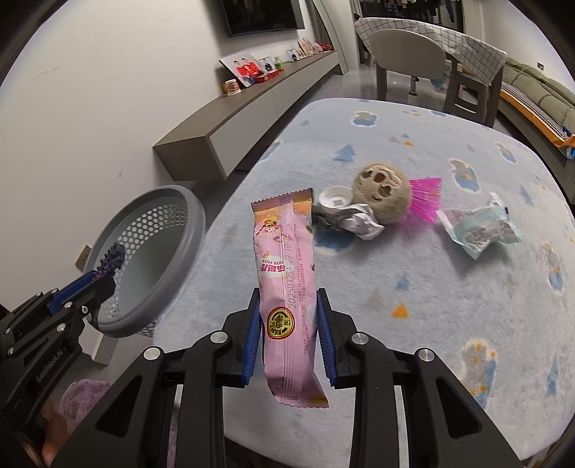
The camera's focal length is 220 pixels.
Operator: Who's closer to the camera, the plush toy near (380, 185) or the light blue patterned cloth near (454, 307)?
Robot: That would be the light blue patterned cloth.
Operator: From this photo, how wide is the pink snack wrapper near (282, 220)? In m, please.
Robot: 0.028m wide.
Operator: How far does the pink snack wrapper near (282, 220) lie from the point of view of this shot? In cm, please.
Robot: Roughly 13.2cm from the viewpoint.
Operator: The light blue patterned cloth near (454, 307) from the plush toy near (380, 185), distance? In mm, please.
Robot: Estimated: 144mm.
